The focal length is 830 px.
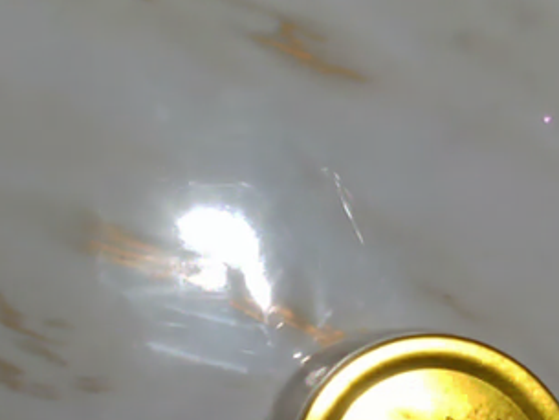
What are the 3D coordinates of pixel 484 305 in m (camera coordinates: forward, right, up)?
(0.290, 0.072, -0.034)

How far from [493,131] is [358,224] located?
2.37 inches

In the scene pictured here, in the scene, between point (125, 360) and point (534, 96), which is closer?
point (125, 360)

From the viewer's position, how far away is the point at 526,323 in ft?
0.949

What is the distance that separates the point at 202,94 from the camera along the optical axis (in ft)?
0.986

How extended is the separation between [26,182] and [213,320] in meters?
0.081

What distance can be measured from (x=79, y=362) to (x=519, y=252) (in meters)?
0.159

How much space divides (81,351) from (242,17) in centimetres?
13.2

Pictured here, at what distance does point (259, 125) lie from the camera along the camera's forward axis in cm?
29.9

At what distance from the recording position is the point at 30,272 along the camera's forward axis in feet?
0.944

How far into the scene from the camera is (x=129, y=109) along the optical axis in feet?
0.981

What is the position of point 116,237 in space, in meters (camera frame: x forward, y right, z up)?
(0.291, -0.057, -0.010)

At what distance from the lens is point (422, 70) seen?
30.4 cm

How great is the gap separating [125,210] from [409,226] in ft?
0.330

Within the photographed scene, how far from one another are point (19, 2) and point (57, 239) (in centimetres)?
8.7

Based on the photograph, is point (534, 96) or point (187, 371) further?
point (534, 96)

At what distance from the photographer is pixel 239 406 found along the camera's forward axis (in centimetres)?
28.2

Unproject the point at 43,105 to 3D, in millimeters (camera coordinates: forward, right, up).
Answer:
(298, -84, 37)

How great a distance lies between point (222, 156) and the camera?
0.297 meters

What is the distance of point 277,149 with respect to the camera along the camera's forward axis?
0.298 meters
